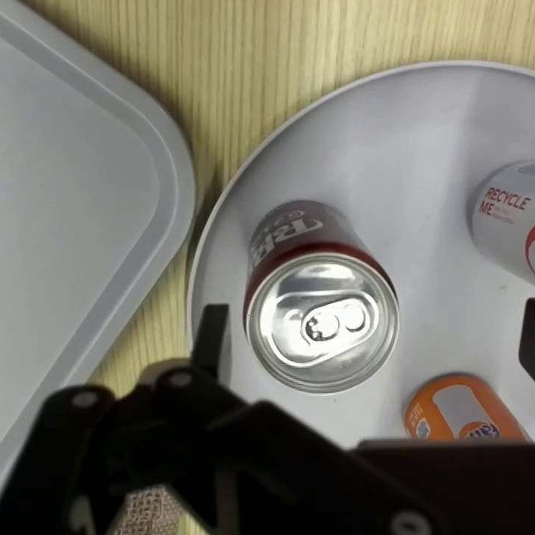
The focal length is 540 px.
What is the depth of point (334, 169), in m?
0.278
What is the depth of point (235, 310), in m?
0.296
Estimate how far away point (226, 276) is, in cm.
28.8
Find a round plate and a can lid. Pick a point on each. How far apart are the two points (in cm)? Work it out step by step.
Round plate: at (386, 153), depth ≈ 27.8 cm
Can lid: at (324, 305), depth ≈ 18.9 cm
Difference in the image plane ≈ 8.1 cm
Depth difference = 27.8 − 18.9 = 8.9 cm
Total distance = √(difference in the image plane² + depth difference²) = √(8.1² + 8.9²) = 12.0 cm
